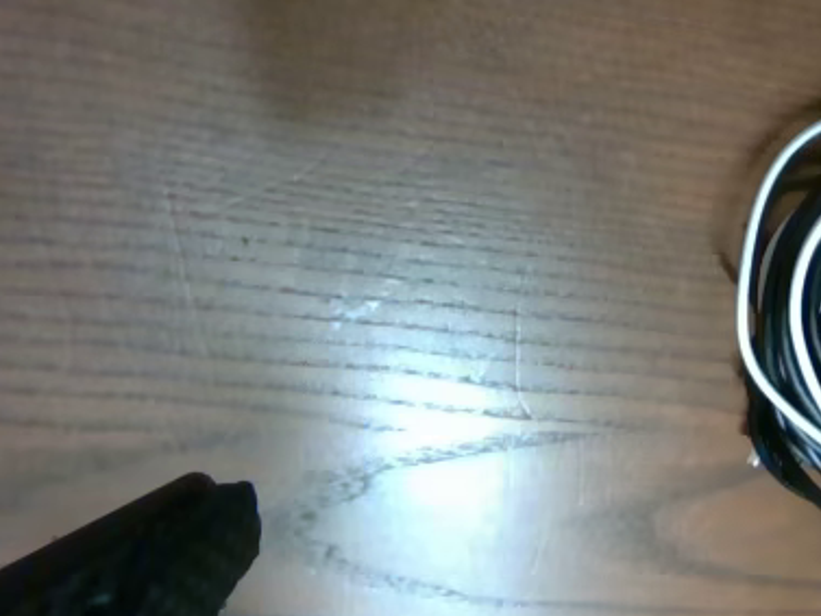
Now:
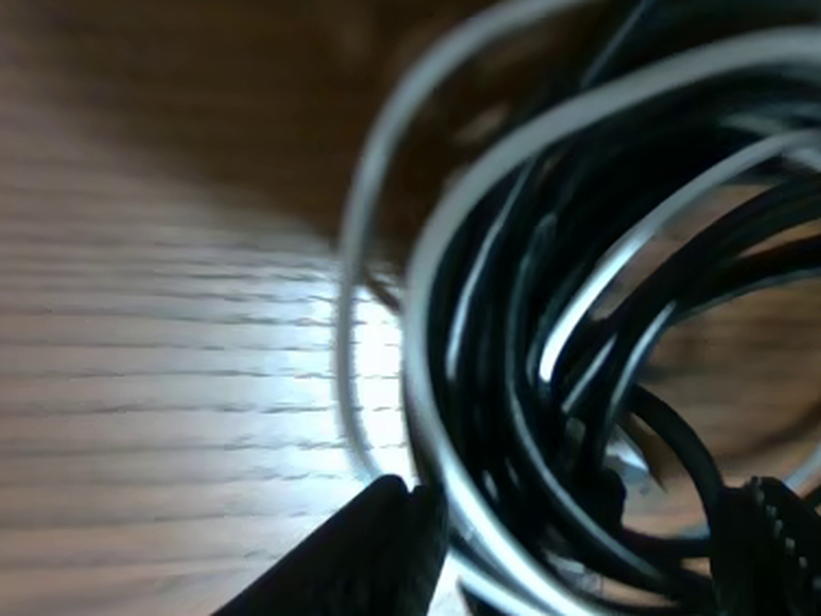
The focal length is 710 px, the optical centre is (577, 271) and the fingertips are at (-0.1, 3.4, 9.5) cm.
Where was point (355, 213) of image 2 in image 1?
[756, 215]
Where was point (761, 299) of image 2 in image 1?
out of view
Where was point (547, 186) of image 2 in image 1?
out of view
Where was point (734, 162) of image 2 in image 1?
out of view
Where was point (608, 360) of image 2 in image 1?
out of view
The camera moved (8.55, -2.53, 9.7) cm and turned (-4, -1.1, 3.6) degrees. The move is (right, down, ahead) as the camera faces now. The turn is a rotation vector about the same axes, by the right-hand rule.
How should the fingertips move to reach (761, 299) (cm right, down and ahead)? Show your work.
Same point in image 1: out of view, so can't triangulate
Depth by eye ≈ 14.2 cm
Right of the camera = (x − centre x) × depth ÷ focal length = (761 − 577) × 14.2 ÷ 710 = 3.7 cm
Down from the camera = (y − centre y) × depth ÷ focal length = (299 − 271) × 14.2 ÷ 710 = 0.6 cm
Offset = (right, down, depth) − fingertips = (3.7, 0.6, 14.2) − (-0.1, 3.4, 9.5) = (3.8, -2.8, 4.7) cm
Between the fingers? no
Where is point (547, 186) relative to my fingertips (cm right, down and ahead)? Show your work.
Same point in image 1: out of view, so can't triangulate
Depth by eye ≈ 10.5 cm
Right of the camera = (x − centre x) × depth ÷ focal length = (547 − 577) × 10.5 ÷ 710 = -0.4 cm
Down from the camera = (y − centre y) × depth ÷ focal length = (186 − 271) × 10.5 ÷ 710 = -1.3 cm
Offset = (right, down, depth) − fingertips = (-0.4, -1.3, 10.5) − (-0.1, 3.4, 9.5) = (-0.3, -4.7, 1.0) cm
Between the fingers? no
